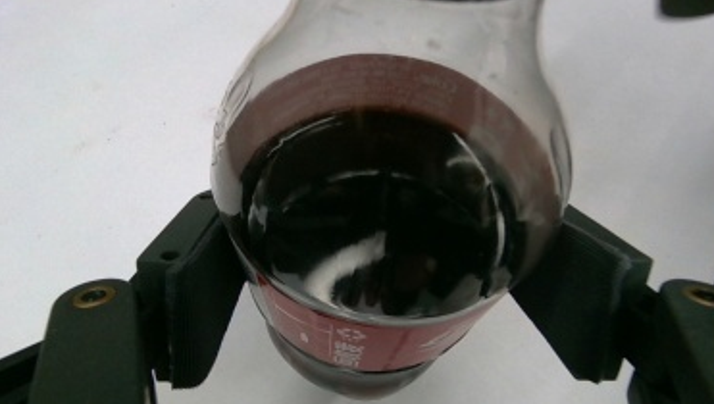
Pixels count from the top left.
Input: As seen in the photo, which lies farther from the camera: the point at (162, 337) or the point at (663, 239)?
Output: Farther: the point at (663, 239)
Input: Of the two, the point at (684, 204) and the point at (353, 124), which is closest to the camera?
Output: Should be the point at (353, 124).
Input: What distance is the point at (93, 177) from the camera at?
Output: Somewhere near 23.0 cm.
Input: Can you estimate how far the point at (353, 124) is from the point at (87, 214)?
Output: About 20.8 cm.
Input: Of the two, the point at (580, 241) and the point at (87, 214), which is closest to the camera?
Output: That's the point at (580, 241).
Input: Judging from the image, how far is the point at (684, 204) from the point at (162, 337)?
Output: 27.1 cm
